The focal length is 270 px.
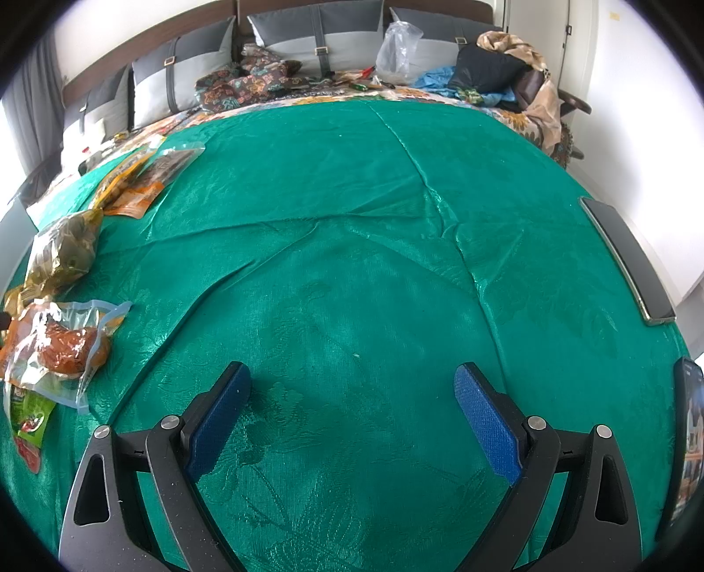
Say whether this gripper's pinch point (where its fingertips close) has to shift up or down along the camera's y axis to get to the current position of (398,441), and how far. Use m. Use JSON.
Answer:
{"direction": "down", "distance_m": 0.025}

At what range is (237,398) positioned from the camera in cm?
9.5

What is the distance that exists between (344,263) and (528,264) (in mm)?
122

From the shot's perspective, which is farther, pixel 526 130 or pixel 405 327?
pixel 526 130

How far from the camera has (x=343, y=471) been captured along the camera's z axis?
0.297 feet

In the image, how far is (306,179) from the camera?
0.214 m

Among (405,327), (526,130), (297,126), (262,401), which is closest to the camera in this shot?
(262,401)

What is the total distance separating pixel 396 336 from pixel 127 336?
0.162m

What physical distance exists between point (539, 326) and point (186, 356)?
7.60 inches

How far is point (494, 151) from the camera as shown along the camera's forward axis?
25.5 centimetres

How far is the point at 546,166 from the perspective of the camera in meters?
0.241

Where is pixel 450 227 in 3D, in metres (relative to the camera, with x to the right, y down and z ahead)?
(0.070, -0.044, 0.171)

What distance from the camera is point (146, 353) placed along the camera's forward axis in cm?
12.0

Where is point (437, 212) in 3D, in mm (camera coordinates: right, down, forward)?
(65, -57, 181)

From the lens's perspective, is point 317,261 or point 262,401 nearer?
point 262,401

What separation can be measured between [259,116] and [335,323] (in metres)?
0.398

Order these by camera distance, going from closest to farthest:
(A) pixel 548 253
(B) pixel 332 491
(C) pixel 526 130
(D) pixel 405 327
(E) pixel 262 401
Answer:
1. (B) pixel 332 491
2. (E) pixel 262 401
3. (D) pixel 405 327
4. (A) pixel 548 253
5. (C) pixel 526 130

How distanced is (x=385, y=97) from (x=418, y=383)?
0.837 m

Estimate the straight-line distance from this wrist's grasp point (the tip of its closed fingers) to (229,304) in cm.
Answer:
7.3

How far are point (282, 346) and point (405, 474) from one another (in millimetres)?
81

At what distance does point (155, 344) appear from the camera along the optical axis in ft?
0.405

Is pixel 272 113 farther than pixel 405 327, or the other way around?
pixel 272 113

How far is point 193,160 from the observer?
10.19 inches

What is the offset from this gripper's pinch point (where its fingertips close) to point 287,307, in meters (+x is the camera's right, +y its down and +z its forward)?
(-0.032, -0.028, 0.008)

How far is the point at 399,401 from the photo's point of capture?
4.23 inches

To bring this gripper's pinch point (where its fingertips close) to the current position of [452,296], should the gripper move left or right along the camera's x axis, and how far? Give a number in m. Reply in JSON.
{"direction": "right", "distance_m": 0.056}

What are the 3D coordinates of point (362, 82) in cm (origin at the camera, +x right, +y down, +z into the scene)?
(5.1, -72.3, 72.6)
